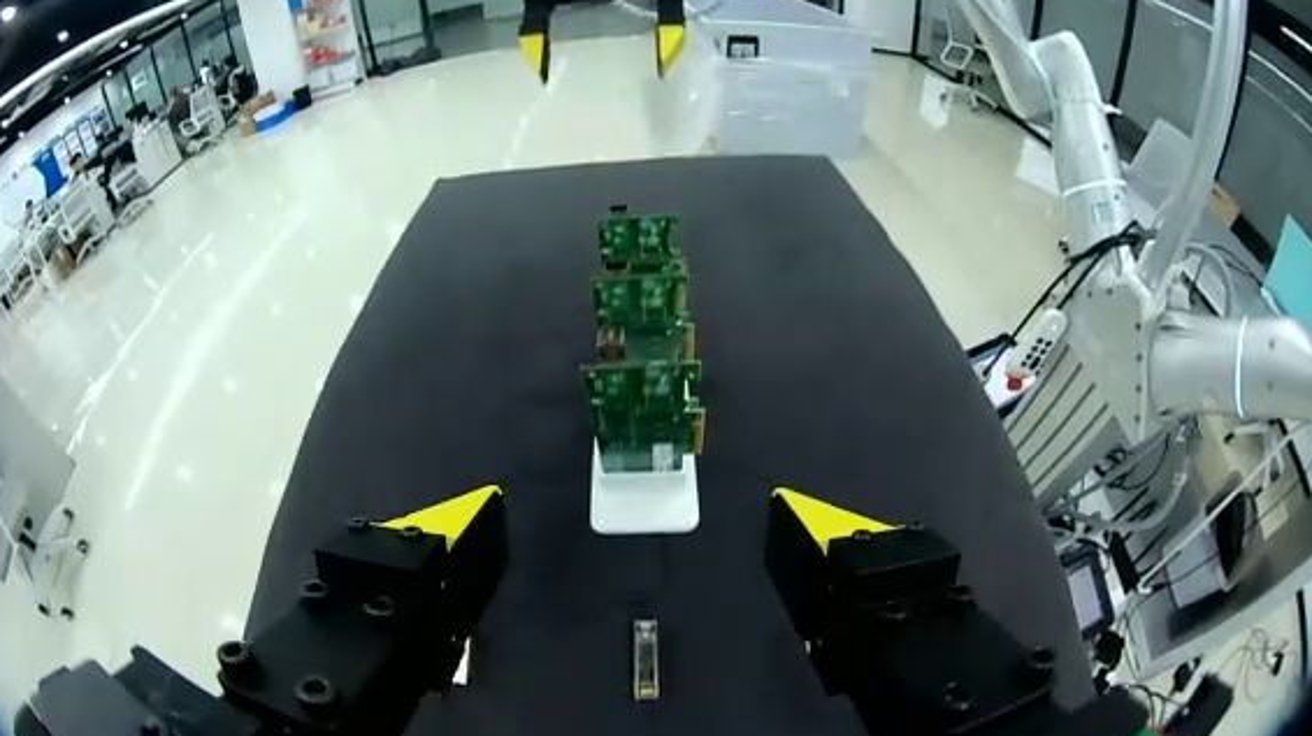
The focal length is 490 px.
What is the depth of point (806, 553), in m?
0.084
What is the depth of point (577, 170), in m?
0.782
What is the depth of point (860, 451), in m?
0.375
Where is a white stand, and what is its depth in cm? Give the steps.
Pixel: (628, 502)
Edge pixels: (593, 488), (695, 488)
Span in the image = 695 - 593 = 102 px
Physical span ≈ 7.8 cm
Distance from the camera = focal length × physical span / span in the image = 490 × 7.8 / 102 = 37.5 cm
